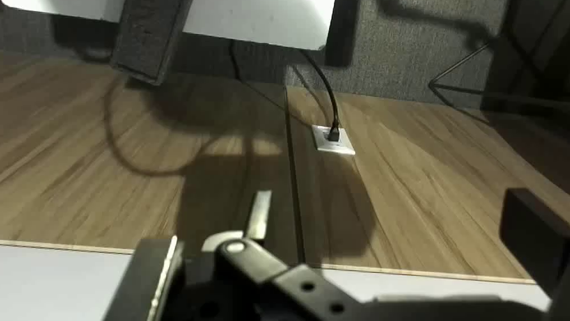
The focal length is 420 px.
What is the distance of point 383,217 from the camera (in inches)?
25.81

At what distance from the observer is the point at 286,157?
82.5 centimetres

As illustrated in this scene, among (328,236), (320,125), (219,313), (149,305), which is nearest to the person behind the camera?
(149,305)

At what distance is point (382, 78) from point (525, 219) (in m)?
1.205

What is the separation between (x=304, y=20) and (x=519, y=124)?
1052 mm

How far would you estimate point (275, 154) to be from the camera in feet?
2.724

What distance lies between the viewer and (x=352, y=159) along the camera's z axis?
85.1 cm

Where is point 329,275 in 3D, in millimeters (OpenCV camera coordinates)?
(57, 145, 527)

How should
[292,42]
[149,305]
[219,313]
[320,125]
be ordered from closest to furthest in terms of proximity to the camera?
[149,305] → [219,313] → [292,42] → [320,125]

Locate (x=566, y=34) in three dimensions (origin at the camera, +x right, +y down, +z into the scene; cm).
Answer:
(84.4, -38.0, 120.7)

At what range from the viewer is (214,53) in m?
1.269

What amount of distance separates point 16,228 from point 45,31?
1.000 metres

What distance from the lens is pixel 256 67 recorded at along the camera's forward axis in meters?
1.279

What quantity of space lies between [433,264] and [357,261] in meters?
0.108

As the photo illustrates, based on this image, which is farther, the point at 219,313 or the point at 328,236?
the point at 328,236

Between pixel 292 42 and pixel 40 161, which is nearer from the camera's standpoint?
pixel 292 42

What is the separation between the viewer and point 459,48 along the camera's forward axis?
1.244 m

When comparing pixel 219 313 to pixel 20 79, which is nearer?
pixel 219 313

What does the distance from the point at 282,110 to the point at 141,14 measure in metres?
0.723

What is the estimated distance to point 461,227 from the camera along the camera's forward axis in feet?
2.137

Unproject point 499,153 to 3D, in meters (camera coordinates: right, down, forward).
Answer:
(0.509, -0.016, 0.965)

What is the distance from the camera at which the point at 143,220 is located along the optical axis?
591 millimetres

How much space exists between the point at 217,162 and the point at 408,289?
0.408 metres
